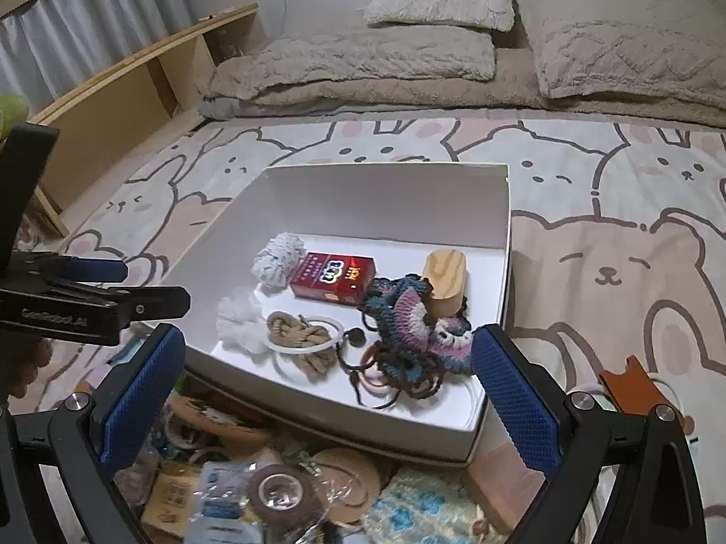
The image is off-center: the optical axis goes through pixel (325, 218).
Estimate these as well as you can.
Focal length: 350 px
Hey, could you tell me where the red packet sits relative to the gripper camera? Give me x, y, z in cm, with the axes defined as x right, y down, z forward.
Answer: (0.5, 5.8, 39.3)
